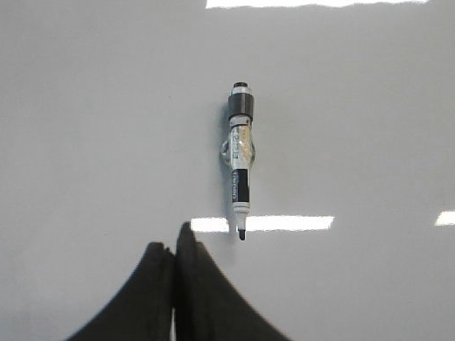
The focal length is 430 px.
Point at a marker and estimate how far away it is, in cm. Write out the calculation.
Location: (238, 149)
Opposite edges: (238, 82), (238, 232)
Size in pixels = 232 - 82 = 150 px
True size ≈ 13.1 cm
Distance = focal length · true size / size in pixels = 430 · 13.1 / 150 = 37.6 cm
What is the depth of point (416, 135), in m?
0.395
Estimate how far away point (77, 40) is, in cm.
40.3
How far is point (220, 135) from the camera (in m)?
0.391
